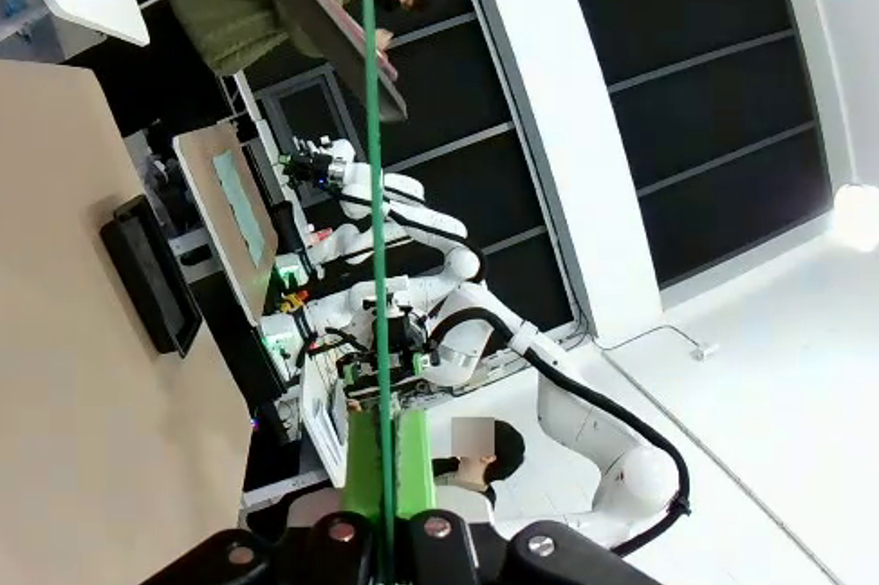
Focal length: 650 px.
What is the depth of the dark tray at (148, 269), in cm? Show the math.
Physical size ≈ 18.6 cm
Edges: (119, 207), (187, 351)
Size in the image = √((187 − 119)² + (351 − 207)²) = 159 px
Depth = focal length × physical size ÷ size in the image = 650 × 18.6 ÷ 159 = 76.0 cm
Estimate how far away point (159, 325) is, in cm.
71.5
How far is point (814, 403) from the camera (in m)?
3.44
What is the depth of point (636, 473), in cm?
88.7
